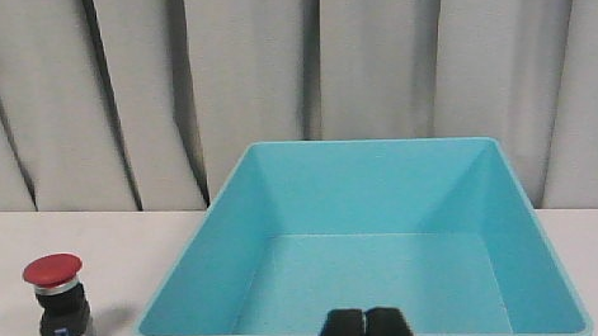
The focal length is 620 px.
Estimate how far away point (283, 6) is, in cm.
57.7
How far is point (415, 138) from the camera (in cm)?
58.4
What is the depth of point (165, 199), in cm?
67.9
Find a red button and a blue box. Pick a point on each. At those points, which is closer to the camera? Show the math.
Red button: pixel (53, 269), depth: about 44.6 cm
Blue box: pixel (423, 227), depth: about 61.8 cm
Comparison: 44.6 < 61.8
Closer: red button
